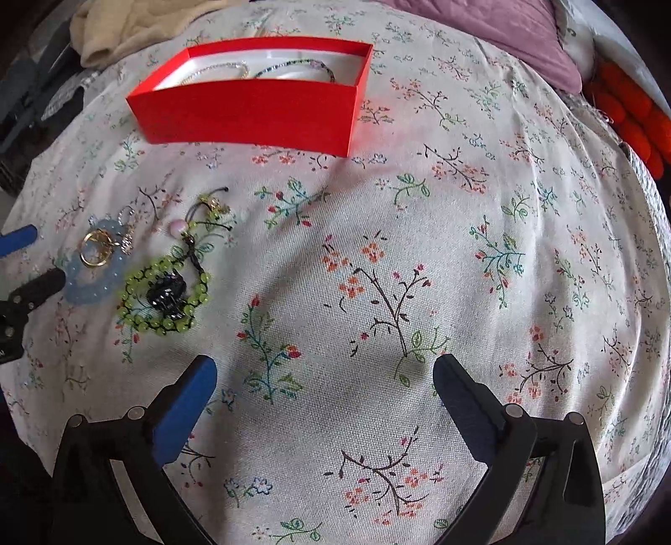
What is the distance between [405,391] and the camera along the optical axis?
0.108 m

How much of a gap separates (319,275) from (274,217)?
4.4cm

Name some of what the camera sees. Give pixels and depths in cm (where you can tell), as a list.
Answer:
- purple pillow [503,29]
- beige quilted blanket [125,29]
- red box [251,115]: 13.6 cm
- pale blue bead bracelet [90,293]
- green bead bracelet [131,291]
- bedspread [461,251]: 13.3 cm

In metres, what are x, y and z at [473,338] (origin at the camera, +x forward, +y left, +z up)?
(0.118, -0.076, -0.029)

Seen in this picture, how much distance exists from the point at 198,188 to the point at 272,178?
50mm

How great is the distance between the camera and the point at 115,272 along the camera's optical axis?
0.413ft

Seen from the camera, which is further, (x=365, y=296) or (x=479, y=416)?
(x=365, y=296)

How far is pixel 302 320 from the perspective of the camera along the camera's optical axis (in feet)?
0.390

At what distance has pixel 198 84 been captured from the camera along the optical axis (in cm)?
11.2

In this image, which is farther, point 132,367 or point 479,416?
point 132,367

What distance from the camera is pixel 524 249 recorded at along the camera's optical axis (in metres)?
0.135

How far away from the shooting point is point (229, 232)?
5.34 inches

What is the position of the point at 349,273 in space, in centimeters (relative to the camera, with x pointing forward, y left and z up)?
(12.5, -1.0, 0.5)

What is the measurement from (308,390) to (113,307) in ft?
0.417

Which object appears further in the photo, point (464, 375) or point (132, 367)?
point (132, 367)

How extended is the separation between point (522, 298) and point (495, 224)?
0.051 meters

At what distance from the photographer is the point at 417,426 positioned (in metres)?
0.100

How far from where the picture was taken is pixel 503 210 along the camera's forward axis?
0.144m
